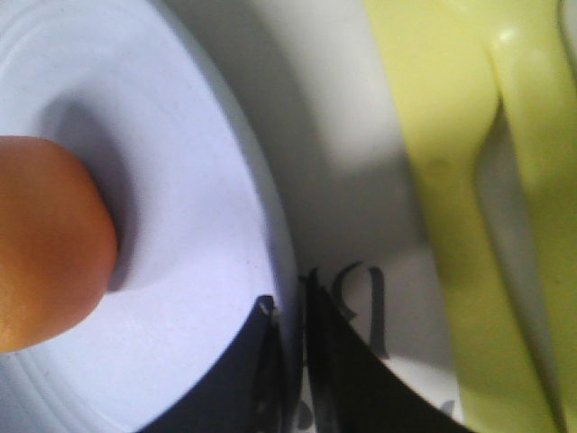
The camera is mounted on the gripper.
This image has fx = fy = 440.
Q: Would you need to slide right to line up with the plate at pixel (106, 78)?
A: no
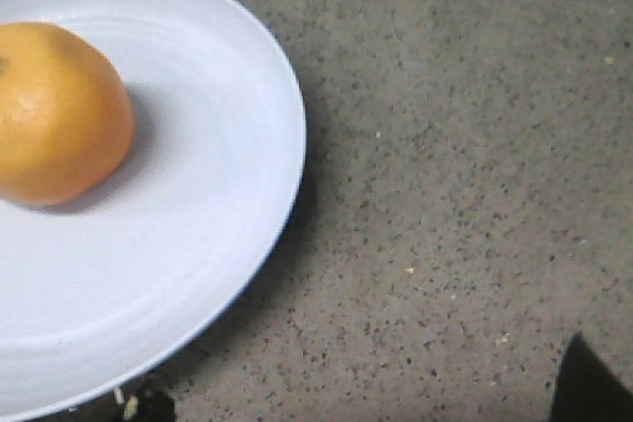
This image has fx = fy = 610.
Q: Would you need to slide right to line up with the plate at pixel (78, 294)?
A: no
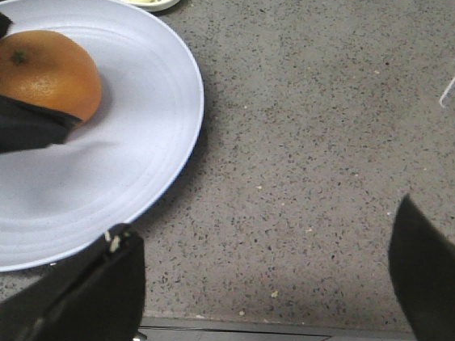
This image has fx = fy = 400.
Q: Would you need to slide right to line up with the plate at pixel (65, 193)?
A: no
